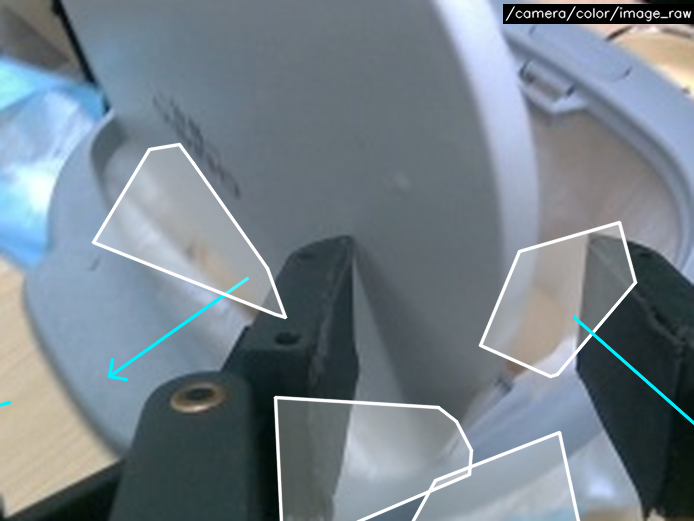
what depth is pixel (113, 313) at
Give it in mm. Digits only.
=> 173
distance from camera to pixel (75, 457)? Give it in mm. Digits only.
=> 416
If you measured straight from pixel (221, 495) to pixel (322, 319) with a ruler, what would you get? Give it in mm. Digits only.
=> 29
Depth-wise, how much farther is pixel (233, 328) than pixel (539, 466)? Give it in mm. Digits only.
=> 37
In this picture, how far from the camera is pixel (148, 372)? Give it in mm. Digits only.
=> 162
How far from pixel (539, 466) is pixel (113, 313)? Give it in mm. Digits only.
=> 115
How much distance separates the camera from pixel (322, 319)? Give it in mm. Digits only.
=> 81
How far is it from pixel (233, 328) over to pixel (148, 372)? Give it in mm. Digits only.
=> 32
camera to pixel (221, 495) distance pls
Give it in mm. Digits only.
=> 57
